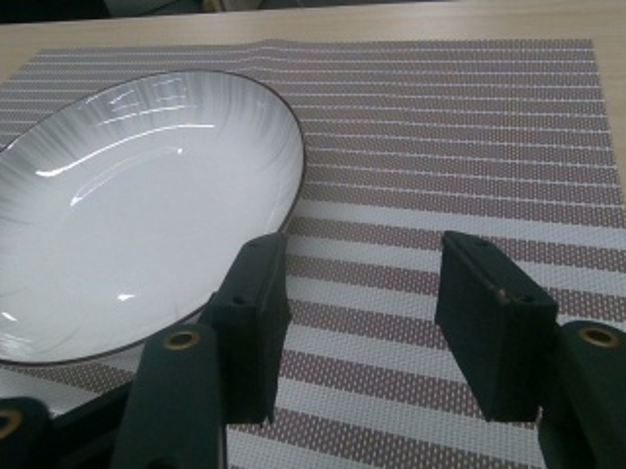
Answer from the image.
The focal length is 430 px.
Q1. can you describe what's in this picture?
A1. a shiny white dish with a dark rim and grey streaks near its edge sits on the left, on a striped brown and white woven mat. the mat lies on a light wood surface, and two dark gripper jaws reach in from the bottom.

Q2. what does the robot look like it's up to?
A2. probably reaching for or placing something near the dish

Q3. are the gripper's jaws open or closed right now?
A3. open

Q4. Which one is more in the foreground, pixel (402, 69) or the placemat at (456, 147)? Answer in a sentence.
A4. Measured from the camera, the closer of pixel (402, 69) and the placemat at (456, 147) is the placemat at (456, 147).

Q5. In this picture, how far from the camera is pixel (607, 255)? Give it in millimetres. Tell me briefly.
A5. Pixel (607, 255) lies at roughly 176 mm from the camera.

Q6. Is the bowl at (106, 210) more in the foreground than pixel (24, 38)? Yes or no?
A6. yes

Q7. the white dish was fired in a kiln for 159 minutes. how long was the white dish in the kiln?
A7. 159 minutes

